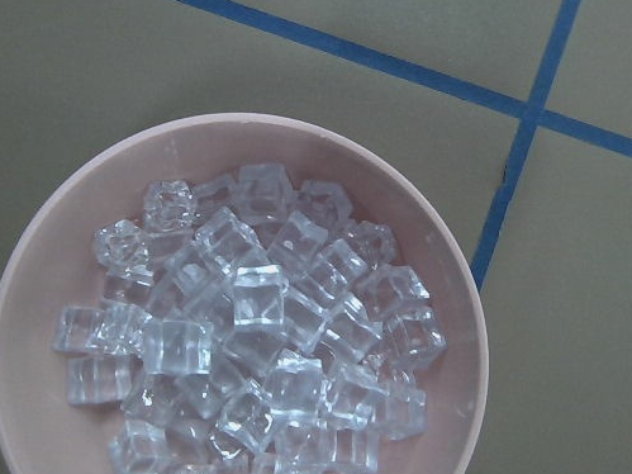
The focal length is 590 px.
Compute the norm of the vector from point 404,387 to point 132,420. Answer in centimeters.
13.3 cm.
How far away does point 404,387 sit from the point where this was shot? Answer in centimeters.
28.0 cm.
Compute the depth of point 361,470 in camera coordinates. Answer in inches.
11.2 in.
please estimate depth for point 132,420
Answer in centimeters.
28.4 cm.
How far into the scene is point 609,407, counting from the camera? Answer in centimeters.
33.5 cm.
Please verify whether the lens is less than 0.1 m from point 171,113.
No.
